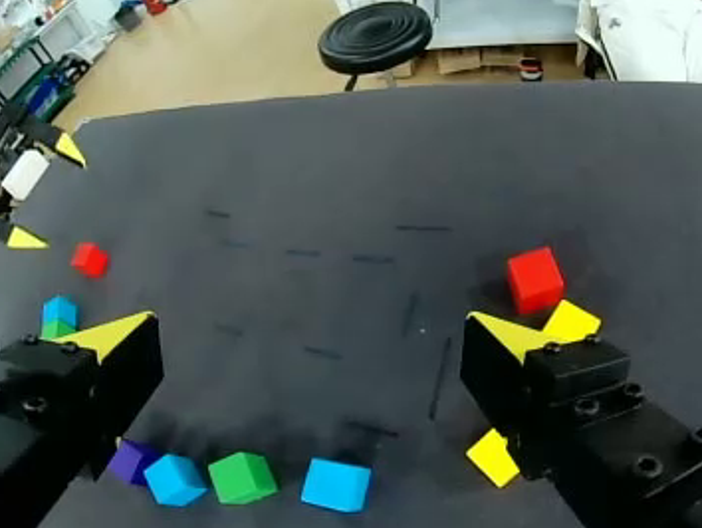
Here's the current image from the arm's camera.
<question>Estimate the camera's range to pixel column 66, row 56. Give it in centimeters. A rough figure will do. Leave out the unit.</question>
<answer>337</answer>
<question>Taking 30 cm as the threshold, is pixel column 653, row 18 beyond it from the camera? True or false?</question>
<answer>true</answer>
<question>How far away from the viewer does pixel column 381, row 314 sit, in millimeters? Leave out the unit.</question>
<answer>309</answer>
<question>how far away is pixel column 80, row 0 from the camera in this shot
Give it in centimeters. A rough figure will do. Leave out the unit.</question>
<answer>343</answer>
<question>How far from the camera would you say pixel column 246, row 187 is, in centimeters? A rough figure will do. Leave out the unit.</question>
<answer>43</answer>
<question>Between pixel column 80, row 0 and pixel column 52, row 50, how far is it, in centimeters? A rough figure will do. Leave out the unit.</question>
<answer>76</answer>
